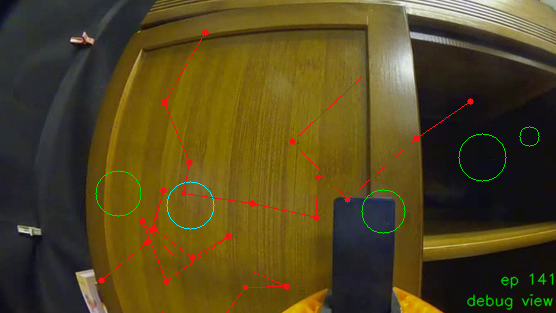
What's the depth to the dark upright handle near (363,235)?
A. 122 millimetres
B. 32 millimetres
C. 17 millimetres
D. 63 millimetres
A.

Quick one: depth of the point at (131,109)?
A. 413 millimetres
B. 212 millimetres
B.

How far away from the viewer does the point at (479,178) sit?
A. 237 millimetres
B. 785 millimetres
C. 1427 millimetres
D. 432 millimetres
D.

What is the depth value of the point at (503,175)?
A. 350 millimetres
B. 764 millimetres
A.

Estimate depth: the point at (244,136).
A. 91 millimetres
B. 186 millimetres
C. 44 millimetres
B.

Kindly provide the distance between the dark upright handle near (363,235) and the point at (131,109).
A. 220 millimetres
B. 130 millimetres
A.

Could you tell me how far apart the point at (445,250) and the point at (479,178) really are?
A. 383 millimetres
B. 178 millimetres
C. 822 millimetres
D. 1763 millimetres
A.

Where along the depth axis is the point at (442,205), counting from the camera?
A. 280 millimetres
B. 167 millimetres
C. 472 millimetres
C.

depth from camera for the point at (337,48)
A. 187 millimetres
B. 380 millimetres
A.

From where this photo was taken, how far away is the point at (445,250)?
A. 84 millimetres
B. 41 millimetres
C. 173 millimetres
C.

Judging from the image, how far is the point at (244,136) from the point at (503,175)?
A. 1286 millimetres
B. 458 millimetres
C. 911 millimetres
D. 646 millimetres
B.

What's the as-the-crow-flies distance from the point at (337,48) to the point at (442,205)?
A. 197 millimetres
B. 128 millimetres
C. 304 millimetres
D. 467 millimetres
D.

